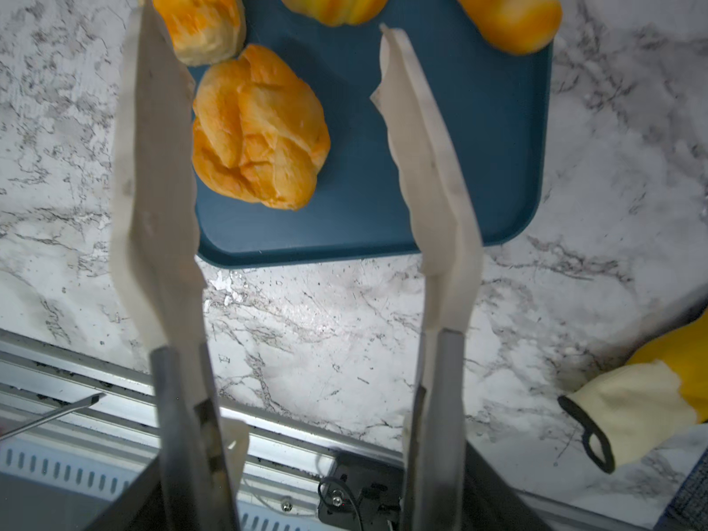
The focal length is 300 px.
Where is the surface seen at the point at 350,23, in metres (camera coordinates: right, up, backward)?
(-0.003, 0.148, -0.189)

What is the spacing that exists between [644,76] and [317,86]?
0.786 ft

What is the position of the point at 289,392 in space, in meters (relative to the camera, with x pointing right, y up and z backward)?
(-0.059, -0.106, -0.265)

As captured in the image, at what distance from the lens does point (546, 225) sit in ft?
0.841

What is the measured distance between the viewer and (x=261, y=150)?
0.175 metres

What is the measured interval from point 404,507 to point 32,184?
0.308m

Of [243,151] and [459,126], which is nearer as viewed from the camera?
[243,151]

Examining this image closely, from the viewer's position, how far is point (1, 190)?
0.647 feet

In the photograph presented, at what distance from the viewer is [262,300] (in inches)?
9.54

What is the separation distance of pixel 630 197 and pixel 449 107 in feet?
0.537

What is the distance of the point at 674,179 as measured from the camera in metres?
0.260

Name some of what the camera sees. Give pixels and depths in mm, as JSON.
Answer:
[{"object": "knotted bun", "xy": [259, 128], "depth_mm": 169}]

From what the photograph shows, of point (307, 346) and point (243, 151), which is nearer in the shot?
point (243, 151)

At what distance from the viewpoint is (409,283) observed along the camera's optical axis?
25.4 cm

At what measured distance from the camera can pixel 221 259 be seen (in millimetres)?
221

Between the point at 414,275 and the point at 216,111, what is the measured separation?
182mm

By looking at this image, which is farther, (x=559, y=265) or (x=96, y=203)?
(x=559, y=265)

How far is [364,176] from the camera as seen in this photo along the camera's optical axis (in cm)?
22.4
